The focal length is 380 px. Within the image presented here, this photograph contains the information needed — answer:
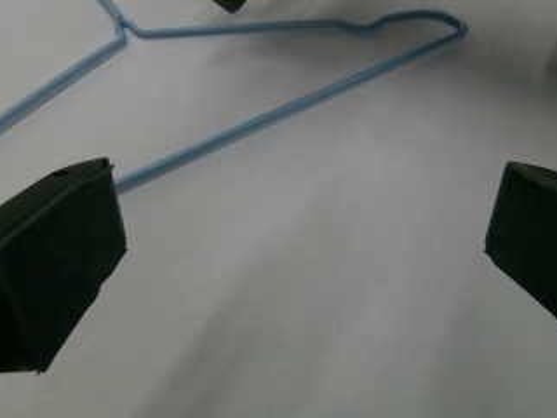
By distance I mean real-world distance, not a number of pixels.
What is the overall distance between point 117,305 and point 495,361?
15.1 centimetres

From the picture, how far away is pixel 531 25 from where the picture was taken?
10.56 inches

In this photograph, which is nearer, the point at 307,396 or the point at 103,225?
the point at 103,225

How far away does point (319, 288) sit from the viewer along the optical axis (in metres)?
0.158

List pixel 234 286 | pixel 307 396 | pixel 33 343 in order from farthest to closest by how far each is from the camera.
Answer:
pixel 234 286 > pixel 307 396 > pixel 33 343

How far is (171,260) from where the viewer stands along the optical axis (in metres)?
0.161

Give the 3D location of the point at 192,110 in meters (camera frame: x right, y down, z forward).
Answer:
(-0.047, -0.054, 0.206)

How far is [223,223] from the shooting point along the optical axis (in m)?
0.172

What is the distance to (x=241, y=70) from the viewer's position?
0.225 meters

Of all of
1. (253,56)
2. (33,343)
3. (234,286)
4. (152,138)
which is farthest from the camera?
(253,56)

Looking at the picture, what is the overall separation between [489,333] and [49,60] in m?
0.268

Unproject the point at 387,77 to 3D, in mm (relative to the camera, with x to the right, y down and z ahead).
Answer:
(67, -80, 230)

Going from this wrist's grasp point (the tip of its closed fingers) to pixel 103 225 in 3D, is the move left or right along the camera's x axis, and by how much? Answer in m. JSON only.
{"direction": "left", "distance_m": 0.044}

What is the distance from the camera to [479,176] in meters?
0.194

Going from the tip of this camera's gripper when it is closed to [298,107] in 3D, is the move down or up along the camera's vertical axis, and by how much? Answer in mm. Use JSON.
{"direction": "up", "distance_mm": 53}

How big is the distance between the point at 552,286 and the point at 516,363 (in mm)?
92

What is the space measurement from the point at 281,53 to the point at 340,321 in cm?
16.7

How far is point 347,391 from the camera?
0.453 ft

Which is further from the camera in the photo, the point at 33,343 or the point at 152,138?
the point at 152,138

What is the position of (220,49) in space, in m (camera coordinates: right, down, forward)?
(-0.036, -0.098, 0.234)

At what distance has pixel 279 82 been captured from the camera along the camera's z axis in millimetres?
222

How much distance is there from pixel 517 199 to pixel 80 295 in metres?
0.093

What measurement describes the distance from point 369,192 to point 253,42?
12.7 centimetres

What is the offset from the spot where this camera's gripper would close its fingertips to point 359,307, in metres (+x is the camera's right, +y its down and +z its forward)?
(0.027, 0.045, 0.047)

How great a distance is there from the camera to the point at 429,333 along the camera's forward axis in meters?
0.150

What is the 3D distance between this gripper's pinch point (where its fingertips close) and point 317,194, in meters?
0.076

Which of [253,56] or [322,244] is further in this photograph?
[253,56]
